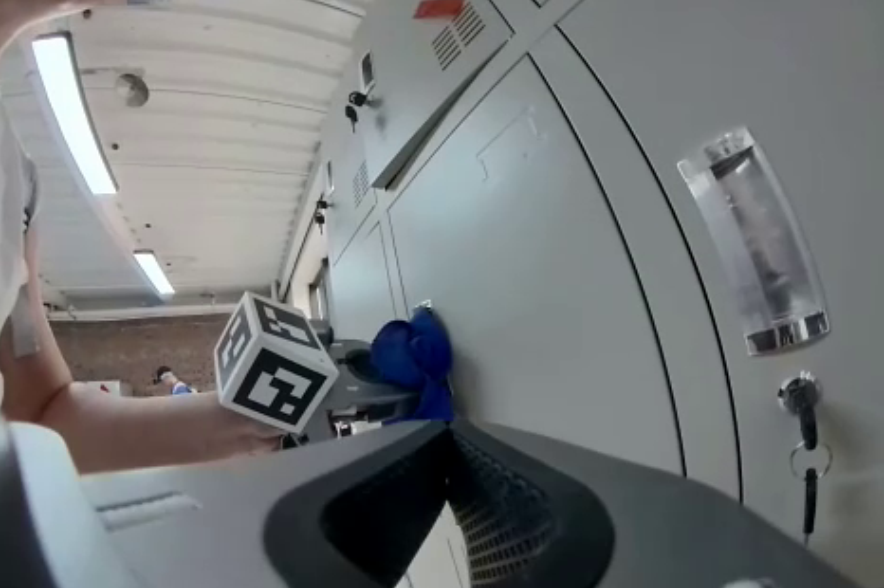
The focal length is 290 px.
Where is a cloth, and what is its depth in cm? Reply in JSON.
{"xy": [412, 349], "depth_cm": 26.3}
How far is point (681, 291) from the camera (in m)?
0.126
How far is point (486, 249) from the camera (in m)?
0.241
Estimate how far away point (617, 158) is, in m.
0.150
